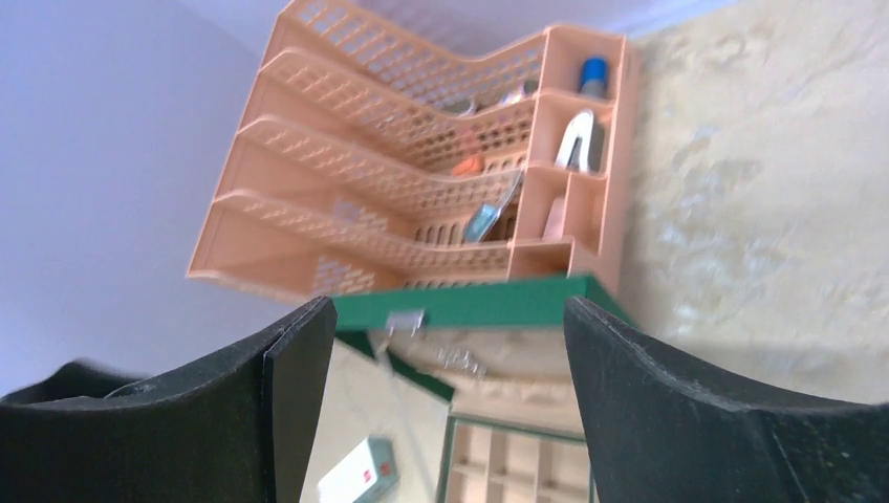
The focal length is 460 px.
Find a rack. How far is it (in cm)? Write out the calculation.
Location: (304, 189)
Edge pixels: (234, 141), (627, 186)
Apparent span = sqrt((627 - 234)^2 + (186 - 141)^2) = 396 px
True span: about 41.5 cm
Distance = focal length * true span / apparent span = 460 * 41.5 / 396 = 48.2 cm
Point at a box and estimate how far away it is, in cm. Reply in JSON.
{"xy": [520, 424], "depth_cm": 40.9}
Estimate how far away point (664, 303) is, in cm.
39.6
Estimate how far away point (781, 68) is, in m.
0.389
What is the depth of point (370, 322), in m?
0.298
